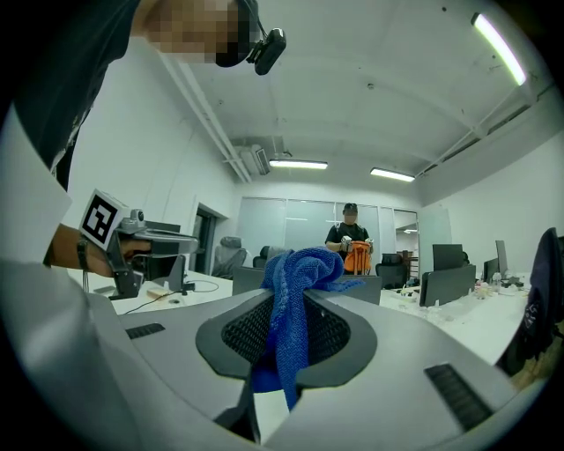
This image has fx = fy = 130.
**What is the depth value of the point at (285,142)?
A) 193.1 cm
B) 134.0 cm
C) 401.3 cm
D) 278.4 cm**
D)

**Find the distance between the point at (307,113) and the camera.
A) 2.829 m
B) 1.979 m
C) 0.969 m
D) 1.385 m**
B)

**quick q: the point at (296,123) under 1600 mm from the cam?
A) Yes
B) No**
B)

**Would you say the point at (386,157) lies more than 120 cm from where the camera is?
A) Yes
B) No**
A)

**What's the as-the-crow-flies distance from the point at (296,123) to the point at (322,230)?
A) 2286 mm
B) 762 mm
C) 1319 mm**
A)

